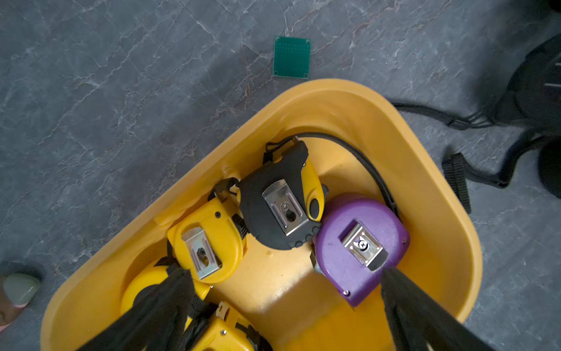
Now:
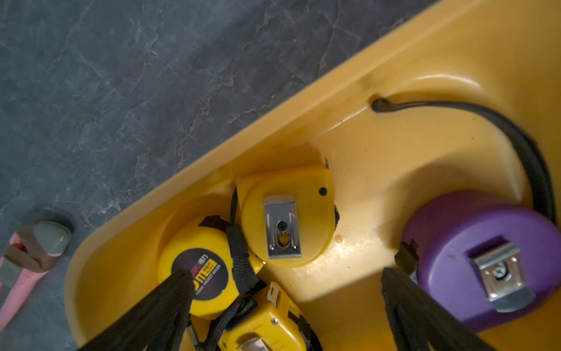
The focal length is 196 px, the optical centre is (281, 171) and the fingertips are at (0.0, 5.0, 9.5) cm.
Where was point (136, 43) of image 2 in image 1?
[118, 126]
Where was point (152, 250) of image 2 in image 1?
[115, 292]
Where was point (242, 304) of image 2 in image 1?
[196, 325]
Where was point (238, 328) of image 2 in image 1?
[193, 346]
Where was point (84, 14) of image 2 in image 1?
[76, 105]
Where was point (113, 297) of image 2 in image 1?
[82, 336]
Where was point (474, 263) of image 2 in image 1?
[343, 244]
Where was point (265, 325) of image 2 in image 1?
[216, 338]
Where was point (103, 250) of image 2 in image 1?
[73, 295]
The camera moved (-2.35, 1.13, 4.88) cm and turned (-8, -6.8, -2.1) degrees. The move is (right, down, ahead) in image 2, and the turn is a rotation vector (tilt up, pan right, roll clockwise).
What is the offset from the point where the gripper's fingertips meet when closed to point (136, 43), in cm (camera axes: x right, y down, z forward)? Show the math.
In image 1: (118, 126)
Lens distortion: small, but non-square pixels can throw off triangulation
Estimated depth ≈ 12.2 cm
Right of the camera ≈ -9.1 cm
Down from the camera ≈ -7.5 cm
From the fingertips = (right, down, depth) - fingertips = (-9.1, -7.5, 12.2) - (0.0, 5.0, 9.5) = (-9.1, -12.5, 2.7) cm
Is that point where the fingertips would close? no
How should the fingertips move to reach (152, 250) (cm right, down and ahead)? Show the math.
In image 1: (115, 292)
Lens distortion: small
Without the rotation = (115, 292) rotated by (8, 6.8, 2.1) degrees = (157, 244)
Parallax in y = 244 - 250 = -6 px, too small to triangulate
Estimated depth ≈ 13.0 cm
Right of the camera ≈ -8.6 cm
Down from the camera ≈ 4.9 cm
From the fingertips = (right, down, depth) - fingertips = (-8.6, 4.9, 13.0) - (0.0, 5.0, 9.5) = (-8.6, -0.1, 3.5) cm
Is that point where the fingertips would close? no
